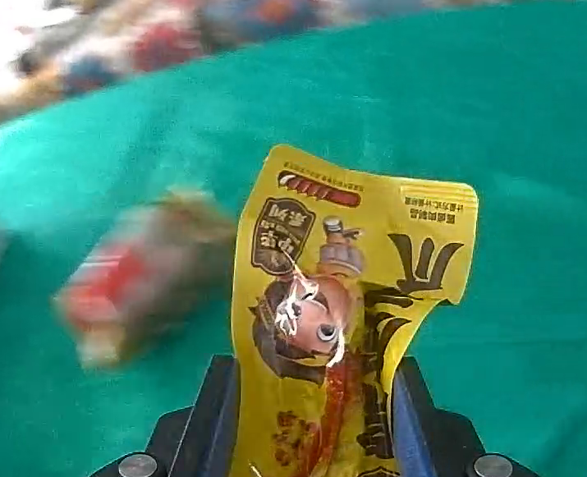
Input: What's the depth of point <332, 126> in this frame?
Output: 15 in.
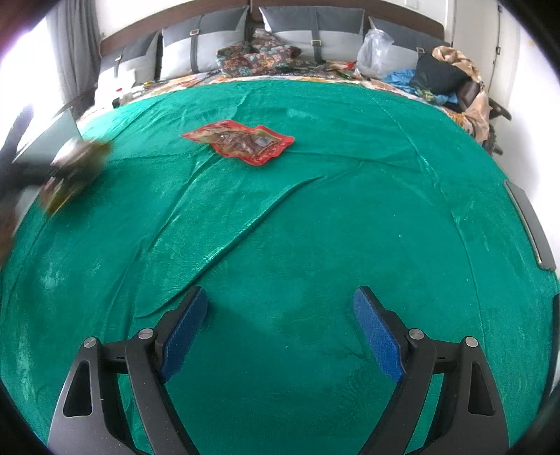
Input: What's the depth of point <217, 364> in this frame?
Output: 4 in.
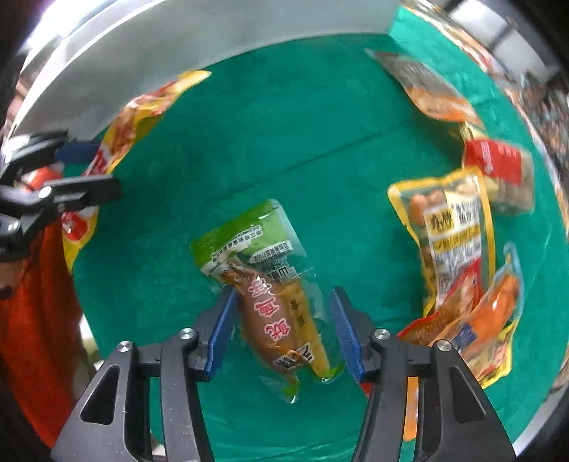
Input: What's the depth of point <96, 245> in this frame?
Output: 5 in.
